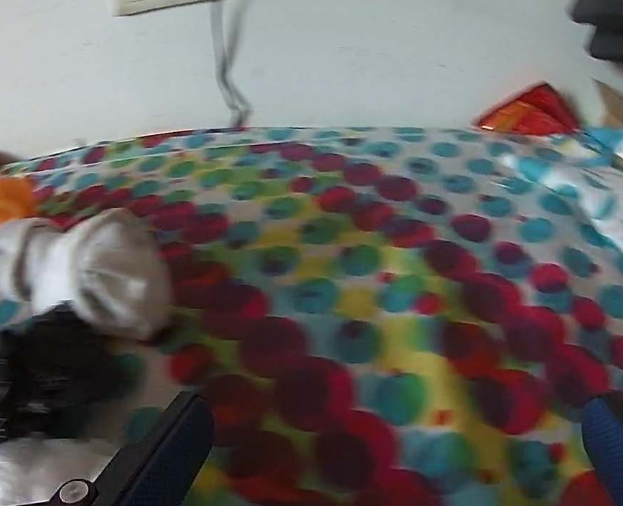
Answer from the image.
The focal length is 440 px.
1. Based on this photo, what's the distance between the spot at pixel (x=52, y=60) and the spot at pixel (x=273, y=93)? Give it in centimeters. Digits only.
22.4
2. Give me the range from the camera to the spot at pixel (x=485, y=87). Give it in centimeters. Digits only.
33.8
3. depth check: the spot at pixel (x=52, y=60) vs the spot at pixel (x=208, y=230), which is farther
spot at pixel (x=52, y=60)
